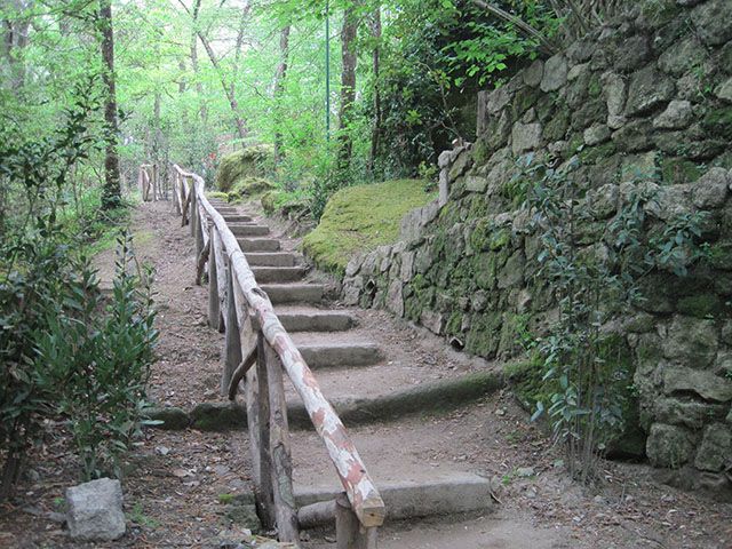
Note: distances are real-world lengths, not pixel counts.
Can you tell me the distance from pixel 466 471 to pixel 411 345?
1957 millimetres

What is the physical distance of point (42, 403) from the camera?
111 inches

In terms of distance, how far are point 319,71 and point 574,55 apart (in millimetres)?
12596

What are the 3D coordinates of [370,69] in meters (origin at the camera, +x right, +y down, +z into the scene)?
(0.06, -2.92, 9.19)

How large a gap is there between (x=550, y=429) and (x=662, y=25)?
2.52 metres

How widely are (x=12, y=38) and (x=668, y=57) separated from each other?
1305 centimetres

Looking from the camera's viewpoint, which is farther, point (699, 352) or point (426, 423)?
point (426, 423)

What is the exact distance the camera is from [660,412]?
3359mm

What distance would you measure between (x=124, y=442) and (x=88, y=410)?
0.49 metres

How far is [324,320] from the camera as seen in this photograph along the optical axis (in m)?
6.14

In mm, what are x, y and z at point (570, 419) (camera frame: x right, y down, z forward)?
(1100, 780, 3479)

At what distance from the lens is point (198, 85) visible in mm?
24094

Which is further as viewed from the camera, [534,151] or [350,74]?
[350,74]

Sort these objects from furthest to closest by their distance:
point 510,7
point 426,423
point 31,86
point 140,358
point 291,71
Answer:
1. point 291,71
2. point 31,86
3. point 510,7
4. point 426,423
5. point 140,358

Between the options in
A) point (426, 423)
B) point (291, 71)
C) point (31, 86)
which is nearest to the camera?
point (426, 423)

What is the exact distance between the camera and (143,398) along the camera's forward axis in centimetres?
330

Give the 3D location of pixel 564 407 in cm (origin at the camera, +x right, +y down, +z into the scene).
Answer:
(105, 71, 342)

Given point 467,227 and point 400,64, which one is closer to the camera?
point 467,227

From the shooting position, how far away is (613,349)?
141 inches

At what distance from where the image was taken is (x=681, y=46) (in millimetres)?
3723

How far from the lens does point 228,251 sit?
4887mm

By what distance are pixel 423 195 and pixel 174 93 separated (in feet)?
59.8

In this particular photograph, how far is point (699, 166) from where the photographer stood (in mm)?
3518
